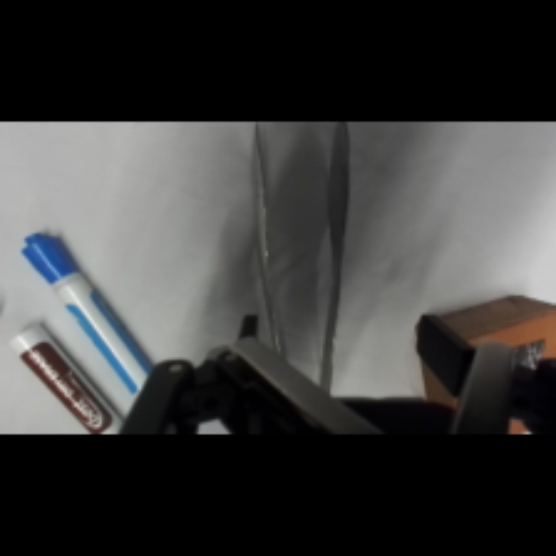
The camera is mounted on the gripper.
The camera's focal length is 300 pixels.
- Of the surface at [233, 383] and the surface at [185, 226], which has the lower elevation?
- the surface at [185, 226]
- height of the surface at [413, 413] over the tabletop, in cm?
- 13.9 cm
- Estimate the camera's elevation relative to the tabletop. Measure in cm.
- 20.8 cm
